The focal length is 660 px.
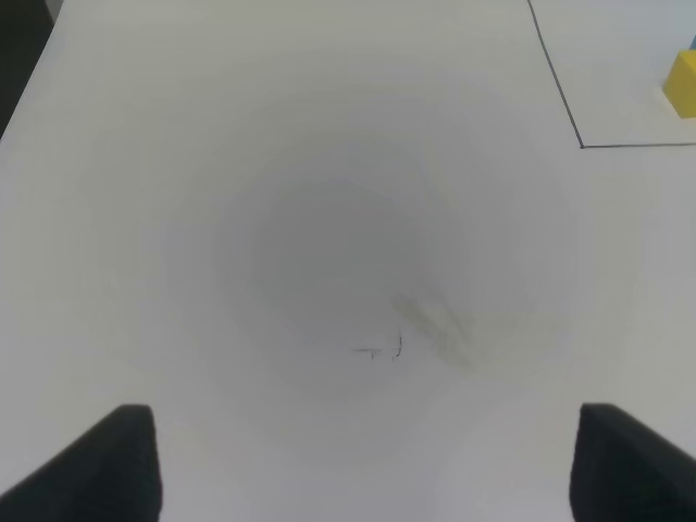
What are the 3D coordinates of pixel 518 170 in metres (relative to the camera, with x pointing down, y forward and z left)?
(-0.066, 0.499, -0.129)

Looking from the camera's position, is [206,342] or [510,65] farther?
[510,65]

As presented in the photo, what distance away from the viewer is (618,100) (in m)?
0.55

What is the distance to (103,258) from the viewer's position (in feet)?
1.49

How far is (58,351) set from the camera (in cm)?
40.9

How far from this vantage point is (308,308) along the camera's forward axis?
1.397 feet

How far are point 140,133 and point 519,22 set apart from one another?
0.35m

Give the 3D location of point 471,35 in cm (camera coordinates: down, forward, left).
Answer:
(-20.2, 60.4, -11.3)

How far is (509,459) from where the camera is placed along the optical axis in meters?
0.36

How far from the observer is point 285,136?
0.53m

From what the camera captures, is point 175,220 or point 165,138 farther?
point 165,138

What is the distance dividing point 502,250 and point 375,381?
0.435ft

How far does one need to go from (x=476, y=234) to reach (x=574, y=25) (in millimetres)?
276

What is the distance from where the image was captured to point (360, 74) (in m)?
0.57

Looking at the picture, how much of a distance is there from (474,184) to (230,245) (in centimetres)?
18.4

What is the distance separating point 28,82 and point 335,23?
0.902ft

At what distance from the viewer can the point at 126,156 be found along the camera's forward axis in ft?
1.69

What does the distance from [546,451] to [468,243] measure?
0.492ft

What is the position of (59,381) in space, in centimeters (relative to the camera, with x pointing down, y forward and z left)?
(7.3, 39.6, 17.1)

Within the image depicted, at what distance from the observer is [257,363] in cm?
40.2

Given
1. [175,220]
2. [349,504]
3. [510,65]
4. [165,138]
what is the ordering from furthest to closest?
[510,65] → [165,138] → [175,220] → [349,504]

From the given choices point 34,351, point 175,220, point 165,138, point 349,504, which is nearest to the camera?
point 349,504

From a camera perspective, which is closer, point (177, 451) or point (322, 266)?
point (177, 451)
